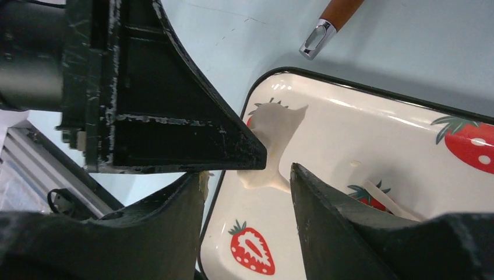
Operator: How far ahead of your fingertips is the white strawberry-print tray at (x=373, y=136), counting only the way the gripper faces (centimeters)?
Robot: 7.4 centimetres.
Operator: For alignment with the white strawberry-print tray, would you move the gripper left or right?
Robot: Right.
